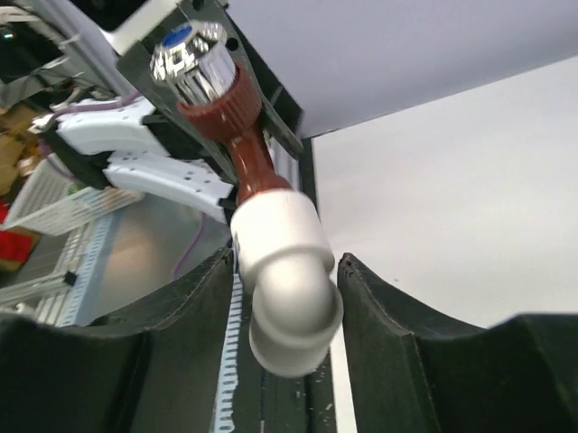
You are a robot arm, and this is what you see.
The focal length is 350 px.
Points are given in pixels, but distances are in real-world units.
Report the point-to-point distance between pixel (x=153, y=197) and pixel (x=498, y=279). -> approx. 70.1 cm
which one closer to camera, pixel (x=469, y=198) or pixel (x=153, y=197)? -> pixel (x=469, y=198)
What's the distance from my viewpoint to pixel (x=185, y=316)? -> approx. 8.2 cm
